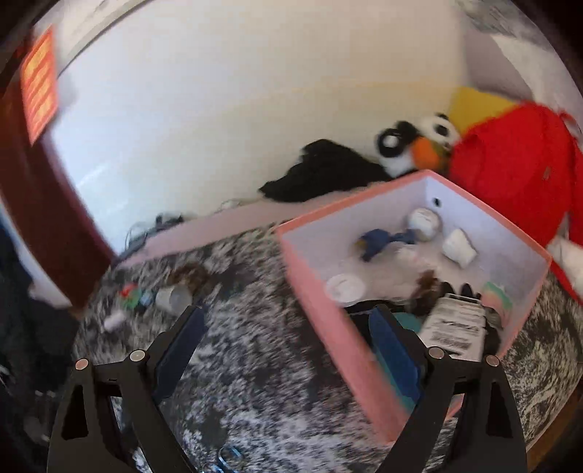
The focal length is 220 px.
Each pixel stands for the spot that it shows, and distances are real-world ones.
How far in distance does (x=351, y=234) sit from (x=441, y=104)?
616mm

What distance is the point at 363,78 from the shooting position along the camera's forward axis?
1.559 ft

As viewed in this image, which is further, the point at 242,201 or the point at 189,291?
the point at 242,201

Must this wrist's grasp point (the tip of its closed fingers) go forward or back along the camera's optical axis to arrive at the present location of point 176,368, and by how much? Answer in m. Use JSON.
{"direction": "back", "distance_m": 0.055}

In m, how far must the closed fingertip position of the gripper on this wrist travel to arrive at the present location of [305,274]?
0.116

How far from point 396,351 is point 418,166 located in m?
0.564

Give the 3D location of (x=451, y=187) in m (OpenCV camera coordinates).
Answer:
(0.289, -0.103, 0.305)

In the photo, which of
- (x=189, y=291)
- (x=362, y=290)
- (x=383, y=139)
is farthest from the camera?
(x=383, y=139)

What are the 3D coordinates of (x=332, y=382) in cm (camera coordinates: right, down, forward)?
(5.9, 17.6, 24.7)

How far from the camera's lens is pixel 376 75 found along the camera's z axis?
466 millimetres

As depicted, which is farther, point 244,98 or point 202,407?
point 244,98

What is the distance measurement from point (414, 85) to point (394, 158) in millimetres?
280

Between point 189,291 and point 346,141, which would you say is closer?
point 189,291

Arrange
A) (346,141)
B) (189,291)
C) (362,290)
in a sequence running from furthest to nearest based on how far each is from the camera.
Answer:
(346,141)
(189,291)
(362,290)

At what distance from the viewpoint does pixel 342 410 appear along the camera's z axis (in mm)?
214

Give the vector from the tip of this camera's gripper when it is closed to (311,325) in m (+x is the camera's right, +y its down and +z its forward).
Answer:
(0.036, 0.083, 0.193)

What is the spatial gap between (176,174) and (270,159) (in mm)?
319

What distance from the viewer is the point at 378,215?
0.367 metres

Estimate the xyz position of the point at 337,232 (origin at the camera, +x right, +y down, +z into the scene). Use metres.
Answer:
(0.085, -0.024, 0.366)

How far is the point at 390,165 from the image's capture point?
563mm

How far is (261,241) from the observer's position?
0.494m

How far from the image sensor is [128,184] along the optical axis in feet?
2.127

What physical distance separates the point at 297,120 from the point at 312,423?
2.225 ft

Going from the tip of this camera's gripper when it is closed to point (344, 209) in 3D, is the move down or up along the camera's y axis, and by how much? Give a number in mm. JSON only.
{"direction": "up", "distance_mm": 94}

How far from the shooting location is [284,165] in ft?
2.151

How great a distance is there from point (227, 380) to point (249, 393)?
41 millimetres

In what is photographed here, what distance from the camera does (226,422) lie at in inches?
8.78
